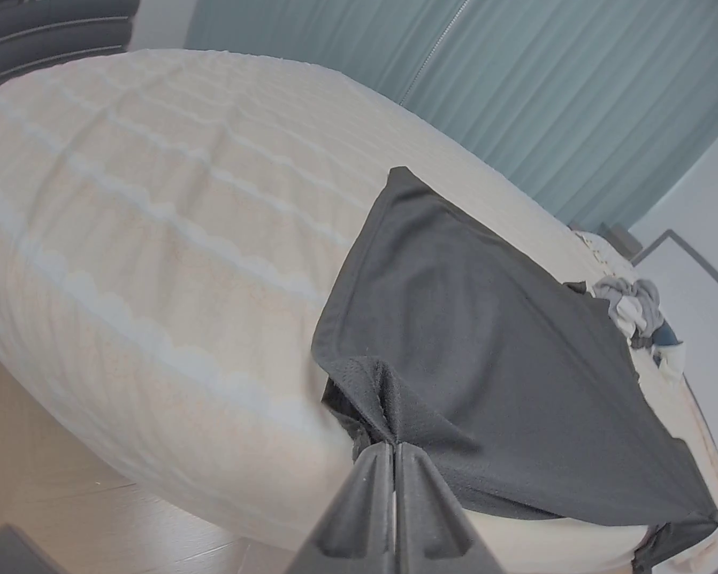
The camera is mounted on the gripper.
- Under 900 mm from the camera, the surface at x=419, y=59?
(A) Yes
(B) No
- (B)
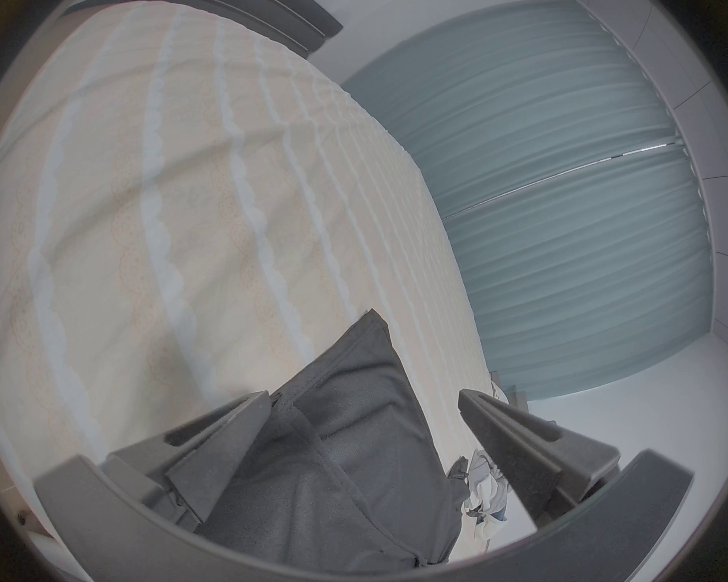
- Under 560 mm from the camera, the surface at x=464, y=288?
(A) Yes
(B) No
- (B)
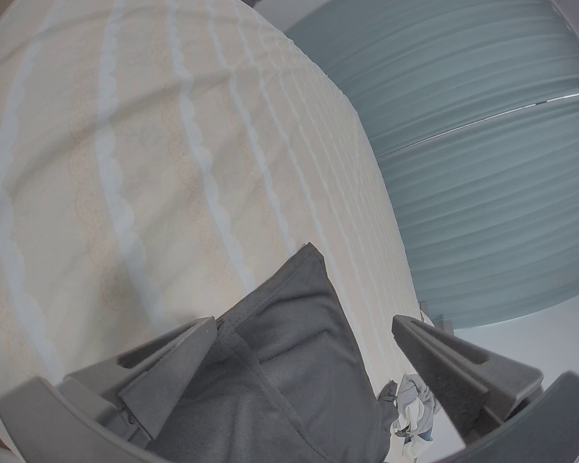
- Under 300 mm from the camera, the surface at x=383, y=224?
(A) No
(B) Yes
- (A)
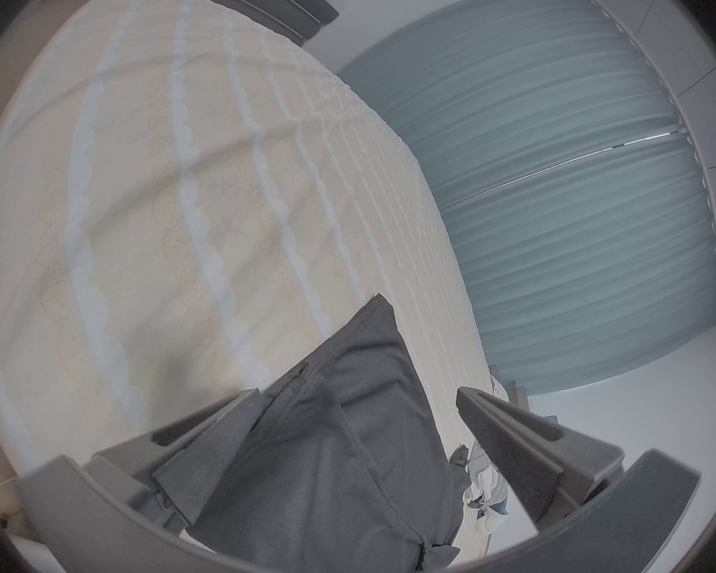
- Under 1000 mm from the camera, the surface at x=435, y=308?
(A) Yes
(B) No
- (A)
